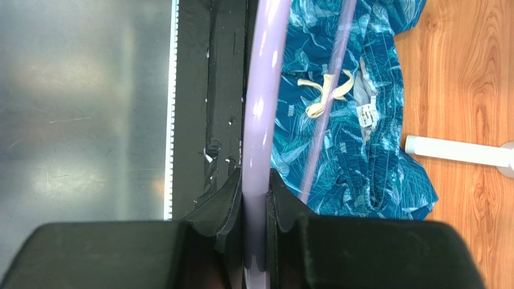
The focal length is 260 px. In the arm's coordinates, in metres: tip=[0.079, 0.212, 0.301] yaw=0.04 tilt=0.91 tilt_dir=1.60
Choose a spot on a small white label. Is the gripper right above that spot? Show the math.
Small white label: pixel (366, 110)
Where the gripper would land: (252, 173)
Gap right in the picture ≈ 0.176 m
Gap up in the picture ≈ 0.073 m
Picture right, in the arm's axes = (cos(yaw), sin(yaw)) = (cos(0.04), sin(0.04)) = (0.999, 0.040)
Picture up, in the arm's axes = (-sin(yaw), cos(yaw)) = (-0.040, 0.999)
Move = gap right × picture right + gap up × picture up = 0.176 × (0.999, 0.040) + 0.073 × (-0.040, 0.999) = (0.173, 0.080) m
Goal = tip + move = (0.079, 0.212) + (0.173, 0.080) = (0.252, 0.292) m
Length of the move = √(0.173² + 0.080²) = 0.191 m
Lined up (within 0.02 m)? 0.191 ≥ 0.02, so no
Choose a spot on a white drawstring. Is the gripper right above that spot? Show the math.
White drawstring: pixel (315, 109)
Where the gripper would land: (252, 173)
Gap right in the picture ≈ 0.088 m
Gap up in the picture ≈ 0.071 m
Picture right, in the arm's axes = (cos(yaw), sin(yaw)) = (cos(0.04), sin(0.04)) = (0.999, 0.040)
Picture up, in the arm's axes = (-sin(yaw), cos(yaw)) = (-0.040, 0.999)
Move = gap right × picture right + gap up × picture up = 0.088 × (0.999, 0.040) + 0.071 × (-0.040, 0.999) = (0.085, 0.074) m
Goal = tip + move = (0.079, 0.212) + (0.085, 0.074) = (0.164, 0.286) m
Length of the move = √(0.085² + 0.074²) = 0.113 m
Lined up (within 0.02 m)? 0.113 ≥ 0.02, so no
